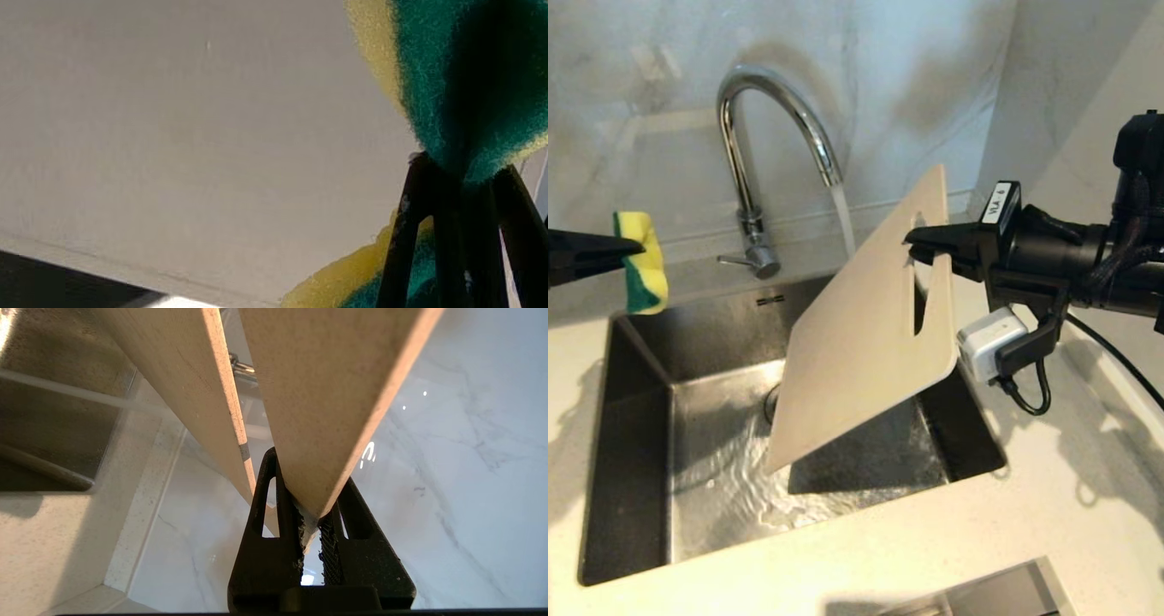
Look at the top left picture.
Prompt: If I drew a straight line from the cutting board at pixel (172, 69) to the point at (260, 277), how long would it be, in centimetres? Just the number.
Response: 12

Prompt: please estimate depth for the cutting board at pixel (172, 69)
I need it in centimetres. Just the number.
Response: 34

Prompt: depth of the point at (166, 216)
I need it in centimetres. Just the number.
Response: 34

